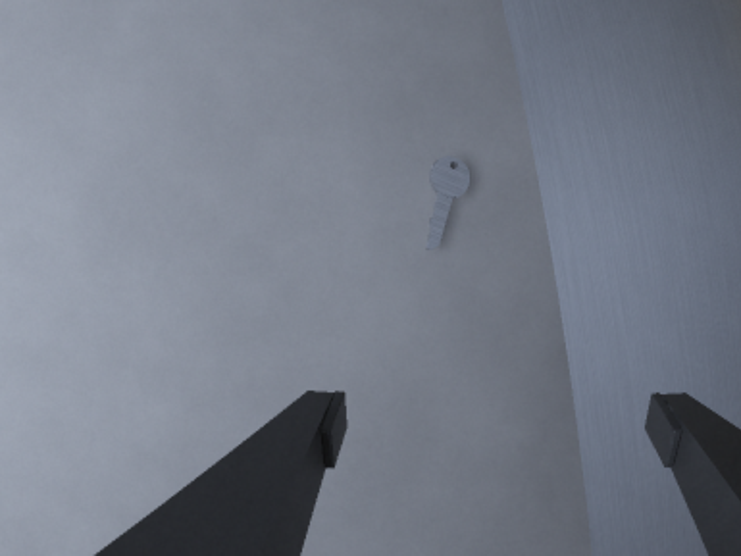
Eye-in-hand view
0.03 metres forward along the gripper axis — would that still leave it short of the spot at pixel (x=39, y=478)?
yep
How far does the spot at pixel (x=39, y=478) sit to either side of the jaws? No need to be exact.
left by 0.18 metres
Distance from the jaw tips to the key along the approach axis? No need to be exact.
0.16 metres
